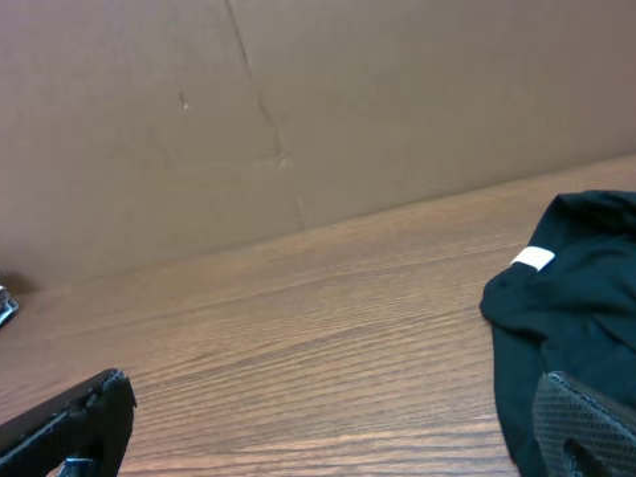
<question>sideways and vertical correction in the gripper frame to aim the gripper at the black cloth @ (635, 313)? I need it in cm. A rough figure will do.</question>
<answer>You'd move 20 cm right and 10 cm down.</answer>
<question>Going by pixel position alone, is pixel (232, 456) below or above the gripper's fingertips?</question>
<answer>Pixel (232, 456) appears below the gripper's fingertips in the picture.</answer>
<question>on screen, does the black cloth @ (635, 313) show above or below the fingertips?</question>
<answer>In the image, the black cloth @ (635, 313) is above the fingertips.</answer>
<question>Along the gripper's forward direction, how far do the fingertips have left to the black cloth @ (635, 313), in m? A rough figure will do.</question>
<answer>0.17 m in the pointing direction.</answer>
